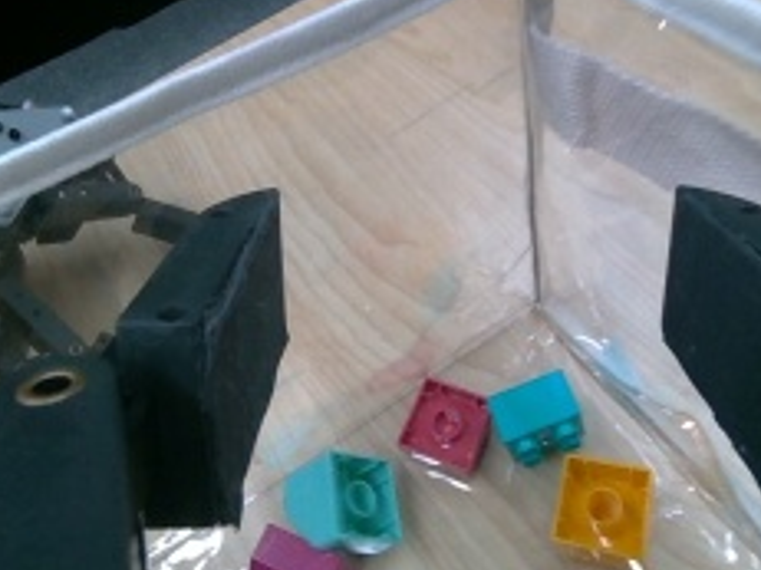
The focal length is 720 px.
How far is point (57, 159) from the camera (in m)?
0.145
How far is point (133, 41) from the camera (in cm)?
139.8
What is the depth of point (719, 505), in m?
0.269
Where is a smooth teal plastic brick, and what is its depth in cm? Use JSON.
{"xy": [340, 492], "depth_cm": 26.8}
